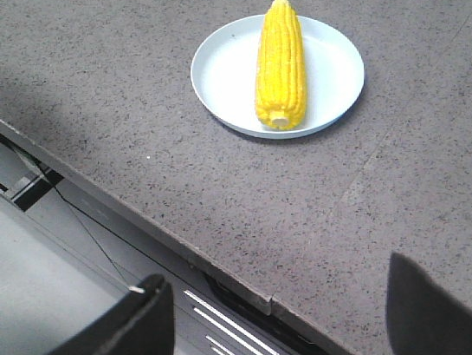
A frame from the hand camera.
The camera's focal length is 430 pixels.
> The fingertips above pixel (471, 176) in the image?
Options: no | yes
no
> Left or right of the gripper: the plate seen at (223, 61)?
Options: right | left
left
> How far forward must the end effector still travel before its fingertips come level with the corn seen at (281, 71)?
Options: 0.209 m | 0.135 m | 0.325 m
0.325 m
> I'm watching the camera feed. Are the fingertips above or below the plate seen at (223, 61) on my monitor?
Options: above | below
below
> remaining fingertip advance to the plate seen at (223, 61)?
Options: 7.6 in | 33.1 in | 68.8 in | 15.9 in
15.9 in
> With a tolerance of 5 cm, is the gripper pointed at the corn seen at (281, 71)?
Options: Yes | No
Yes
